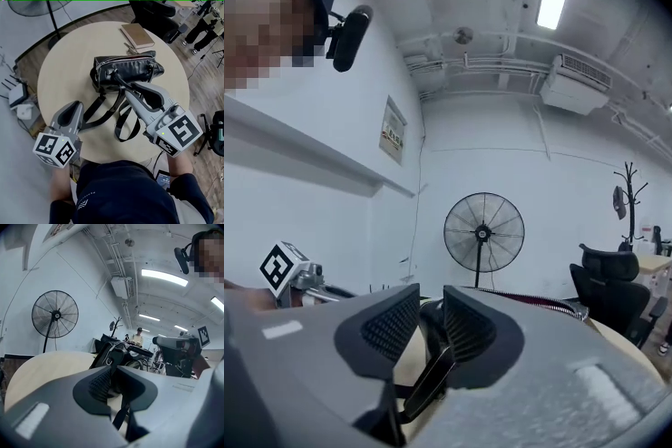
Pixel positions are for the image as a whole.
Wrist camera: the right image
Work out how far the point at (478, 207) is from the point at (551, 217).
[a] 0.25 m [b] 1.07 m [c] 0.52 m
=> b
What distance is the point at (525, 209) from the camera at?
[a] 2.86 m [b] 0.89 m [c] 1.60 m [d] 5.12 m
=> c
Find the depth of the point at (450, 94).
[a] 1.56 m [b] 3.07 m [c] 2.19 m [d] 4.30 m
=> a
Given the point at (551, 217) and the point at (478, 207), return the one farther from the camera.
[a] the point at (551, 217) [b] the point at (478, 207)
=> a
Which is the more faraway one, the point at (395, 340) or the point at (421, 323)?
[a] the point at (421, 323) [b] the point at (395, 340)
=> a
